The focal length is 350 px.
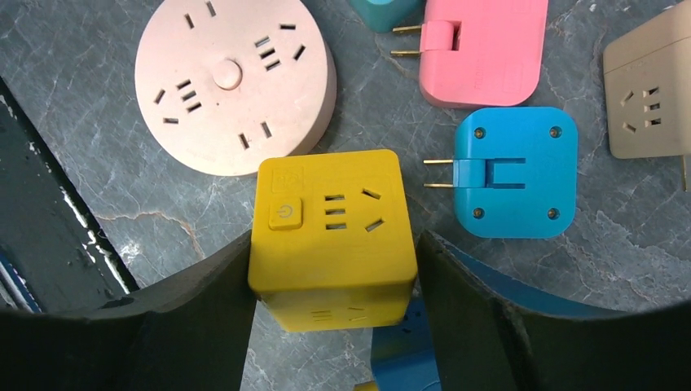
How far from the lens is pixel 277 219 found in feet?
0.411

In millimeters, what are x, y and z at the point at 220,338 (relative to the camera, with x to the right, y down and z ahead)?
(-34, 39, 98)

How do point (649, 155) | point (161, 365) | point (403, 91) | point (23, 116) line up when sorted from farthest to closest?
point (23, 116), point (403, 91), point (649, 155), point (161, 365)

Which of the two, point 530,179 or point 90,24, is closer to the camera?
point 530,179

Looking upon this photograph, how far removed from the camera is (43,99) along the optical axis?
0.711ft

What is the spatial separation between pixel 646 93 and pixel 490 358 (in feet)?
0.476

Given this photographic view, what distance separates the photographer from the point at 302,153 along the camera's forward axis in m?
0.182

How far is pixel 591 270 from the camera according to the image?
0.611 ft

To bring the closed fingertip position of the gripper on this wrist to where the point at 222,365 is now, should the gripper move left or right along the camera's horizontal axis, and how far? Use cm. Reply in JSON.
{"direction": "left", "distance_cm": 3.3}

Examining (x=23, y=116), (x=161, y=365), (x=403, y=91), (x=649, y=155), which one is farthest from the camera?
(x=23, y=116)

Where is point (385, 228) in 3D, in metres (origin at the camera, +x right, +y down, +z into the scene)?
(0.015, 0.011, 0.123)

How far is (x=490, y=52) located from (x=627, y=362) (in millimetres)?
159

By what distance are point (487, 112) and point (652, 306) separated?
0.446 ft

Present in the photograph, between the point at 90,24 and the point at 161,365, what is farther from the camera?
the point at 90,24

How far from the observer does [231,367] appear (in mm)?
107

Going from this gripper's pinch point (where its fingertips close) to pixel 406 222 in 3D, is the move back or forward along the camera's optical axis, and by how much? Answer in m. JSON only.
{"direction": "back", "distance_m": 0.025}

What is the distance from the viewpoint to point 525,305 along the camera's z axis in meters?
0.073

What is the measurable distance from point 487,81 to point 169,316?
166mm

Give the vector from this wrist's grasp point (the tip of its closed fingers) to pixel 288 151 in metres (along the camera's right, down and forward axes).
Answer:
(-0.025, -0.039, 0.022)

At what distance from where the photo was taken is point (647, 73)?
5.78 inches

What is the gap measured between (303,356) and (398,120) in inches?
5.80

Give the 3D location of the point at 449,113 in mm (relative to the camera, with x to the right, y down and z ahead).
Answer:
(57, -45, 190)

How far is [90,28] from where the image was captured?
21.1 cm

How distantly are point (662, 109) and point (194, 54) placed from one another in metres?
0.208

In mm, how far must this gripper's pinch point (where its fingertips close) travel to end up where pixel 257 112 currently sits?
74

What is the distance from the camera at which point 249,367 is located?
0.695 ft
